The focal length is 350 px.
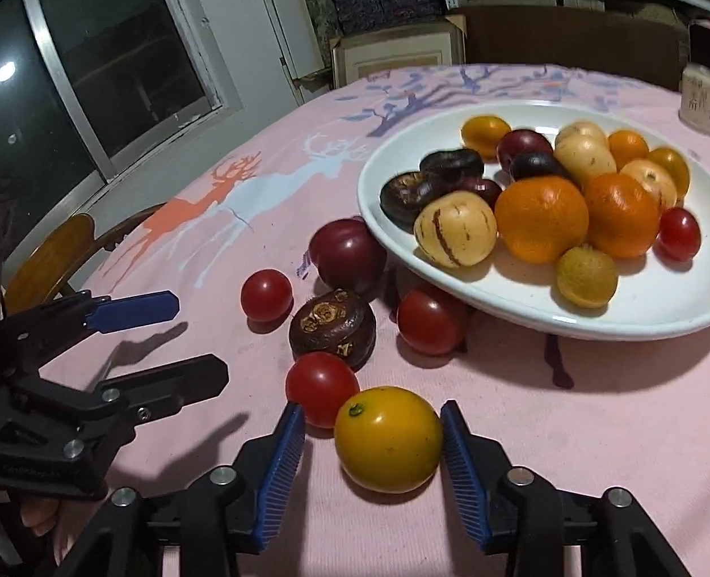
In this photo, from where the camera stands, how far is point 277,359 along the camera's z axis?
0.174m

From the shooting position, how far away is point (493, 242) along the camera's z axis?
0.151m

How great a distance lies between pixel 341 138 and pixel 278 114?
1233 millimetres

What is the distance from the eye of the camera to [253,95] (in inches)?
50.25

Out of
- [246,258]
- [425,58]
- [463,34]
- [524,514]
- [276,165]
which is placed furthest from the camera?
[425,58]

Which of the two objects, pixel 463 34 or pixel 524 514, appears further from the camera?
pixel 463 34

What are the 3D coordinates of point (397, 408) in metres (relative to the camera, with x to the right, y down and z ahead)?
(0.013, 0.037, 0.103)

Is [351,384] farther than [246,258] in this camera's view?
No

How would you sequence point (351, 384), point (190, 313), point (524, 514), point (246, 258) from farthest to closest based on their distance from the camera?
point (246, 258), point (190, 313), point (351, 384), point (524, 514)

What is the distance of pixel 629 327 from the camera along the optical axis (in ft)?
0.299

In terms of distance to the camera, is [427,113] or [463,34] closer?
[427,113]

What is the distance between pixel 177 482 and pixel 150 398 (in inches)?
2.53

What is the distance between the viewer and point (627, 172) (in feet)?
0.505

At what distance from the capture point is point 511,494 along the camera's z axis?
0.064 metres

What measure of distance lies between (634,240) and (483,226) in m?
0.079

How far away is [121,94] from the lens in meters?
0.954

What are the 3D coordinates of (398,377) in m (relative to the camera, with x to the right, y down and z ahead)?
(0.019, 0.038, 0.148)

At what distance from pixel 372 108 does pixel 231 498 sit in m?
0.492

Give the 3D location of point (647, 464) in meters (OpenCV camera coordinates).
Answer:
(0.107, 0.062, 0.082)

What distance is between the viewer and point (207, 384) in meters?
0.126

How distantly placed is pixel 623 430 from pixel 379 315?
0.417 ft

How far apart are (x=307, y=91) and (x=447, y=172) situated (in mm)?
1554

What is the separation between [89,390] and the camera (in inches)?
7.72
